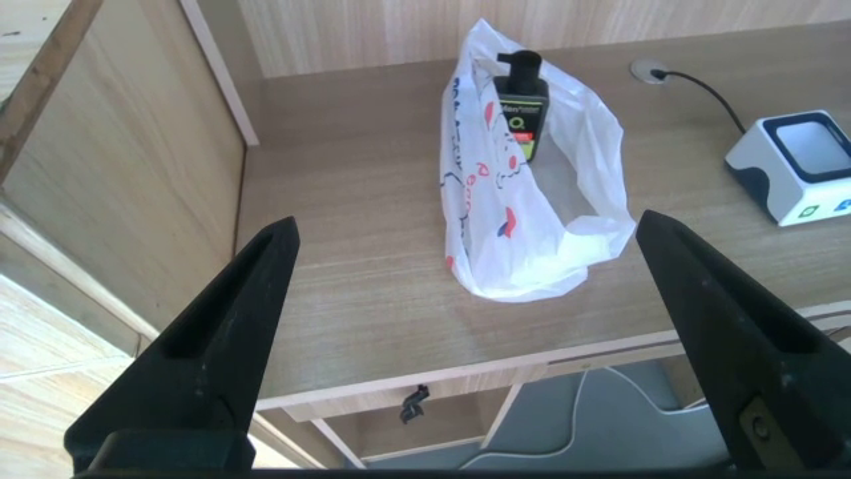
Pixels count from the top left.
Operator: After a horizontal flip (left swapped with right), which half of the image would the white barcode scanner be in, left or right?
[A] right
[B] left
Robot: B
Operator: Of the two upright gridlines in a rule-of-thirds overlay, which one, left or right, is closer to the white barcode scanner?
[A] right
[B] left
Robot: A
